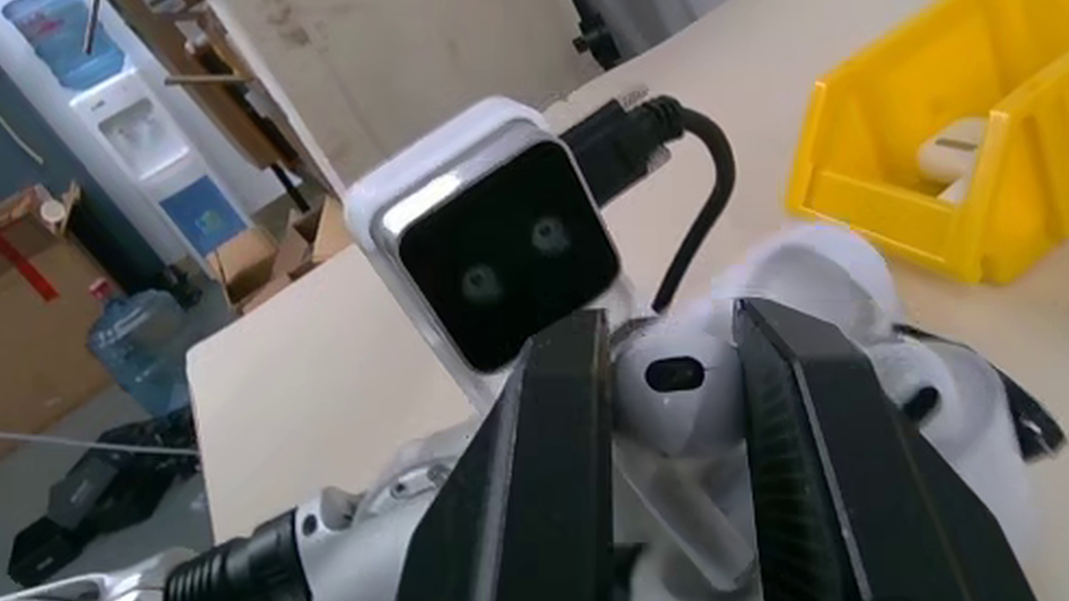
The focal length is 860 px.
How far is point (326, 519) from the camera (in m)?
0.24
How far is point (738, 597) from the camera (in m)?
0.12
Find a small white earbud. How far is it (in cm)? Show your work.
Pixel: (664, 374)
Endpoints: (678, 322), (678, 456)
Span in pixels = 456 - 322 = 134 px
Physical span: about 1.5 cm
Distance = focal length * physical span / span in pixels = 860 * 1.5 / 134 = 9.6 cm
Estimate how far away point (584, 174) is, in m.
0.20
